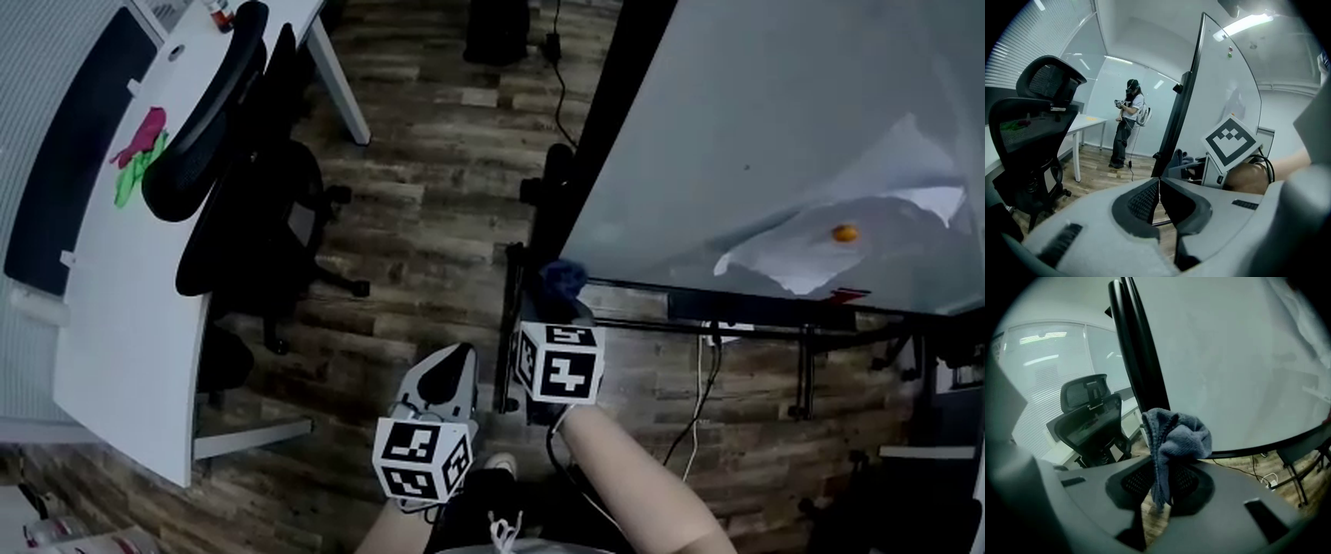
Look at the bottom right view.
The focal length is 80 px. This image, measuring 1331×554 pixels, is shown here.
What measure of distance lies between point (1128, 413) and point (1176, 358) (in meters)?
0.908

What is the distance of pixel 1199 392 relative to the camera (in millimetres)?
83

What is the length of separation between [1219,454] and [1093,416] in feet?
1.949

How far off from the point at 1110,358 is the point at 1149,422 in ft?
6.070

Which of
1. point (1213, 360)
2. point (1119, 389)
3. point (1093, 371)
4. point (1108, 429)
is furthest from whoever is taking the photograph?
point (1119, 389)

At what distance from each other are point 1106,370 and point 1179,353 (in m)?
1.664

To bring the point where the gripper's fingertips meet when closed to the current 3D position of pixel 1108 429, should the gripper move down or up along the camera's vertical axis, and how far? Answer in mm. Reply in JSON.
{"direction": "down", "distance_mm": 59}

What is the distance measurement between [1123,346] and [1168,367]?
6.0 cm

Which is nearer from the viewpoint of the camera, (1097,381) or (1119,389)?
(1097,381)

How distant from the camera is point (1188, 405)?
9.5 centimetres

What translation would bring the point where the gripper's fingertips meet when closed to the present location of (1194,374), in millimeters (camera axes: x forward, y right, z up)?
(-30, 42, 96)

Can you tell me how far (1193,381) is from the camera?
0.081 meters

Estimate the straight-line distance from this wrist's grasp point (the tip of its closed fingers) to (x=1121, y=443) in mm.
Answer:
767

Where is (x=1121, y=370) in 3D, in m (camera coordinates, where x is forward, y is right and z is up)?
(1.503, -0.842, 0.969)

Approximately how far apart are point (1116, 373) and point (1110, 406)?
1265 mm

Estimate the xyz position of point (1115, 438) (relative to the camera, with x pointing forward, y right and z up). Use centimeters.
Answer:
(64.3, -39.7, -19.6)

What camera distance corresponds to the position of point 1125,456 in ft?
2.351

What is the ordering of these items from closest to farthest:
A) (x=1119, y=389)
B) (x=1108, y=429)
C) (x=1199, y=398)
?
(x=1199, y=398) → (x=1108, y=429) → (x=1119, y=389)

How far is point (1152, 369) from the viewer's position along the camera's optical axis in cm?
8.6

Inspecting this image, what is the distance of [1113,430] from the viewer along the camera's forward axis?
0.641 m

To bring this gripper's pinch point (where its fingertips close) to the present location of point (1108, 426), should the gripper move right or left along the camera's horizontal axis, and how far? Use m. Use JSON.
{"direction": "left", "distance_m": 0.404}

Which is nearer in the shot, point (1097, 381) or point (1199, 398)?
point (1199, 398)

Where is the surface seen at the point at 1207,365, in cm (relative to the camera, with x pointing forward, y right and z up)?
(6.8, 4.7, 5.0)

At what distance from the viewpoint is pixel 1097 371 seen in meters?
1.034

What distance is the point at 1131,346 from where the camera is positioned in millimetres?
75

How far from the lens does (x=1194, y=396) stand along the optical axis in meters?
0.088

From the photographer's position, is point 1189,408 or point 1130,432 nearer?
point 1189,408
